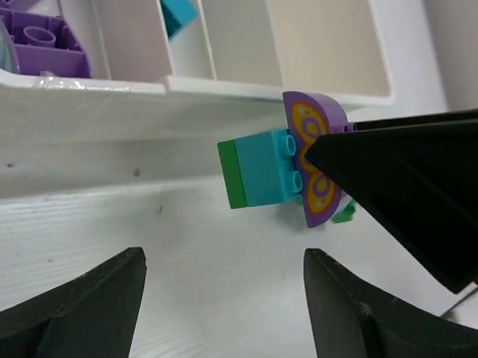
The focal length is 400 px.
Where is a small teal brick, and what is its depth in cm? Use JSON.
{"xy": [273, 182], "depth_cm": 17.4}
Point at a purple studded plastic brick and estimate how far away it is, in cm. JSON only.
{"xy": [26, 44], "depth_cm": 17.3}
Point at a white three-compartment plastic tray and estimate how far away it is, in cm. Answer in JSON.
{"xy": [306, 37], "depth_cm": 32.8}
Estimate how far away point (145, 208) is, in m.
0.25
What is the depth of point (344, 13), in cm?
30.3
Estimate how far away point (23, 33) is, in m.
0.17
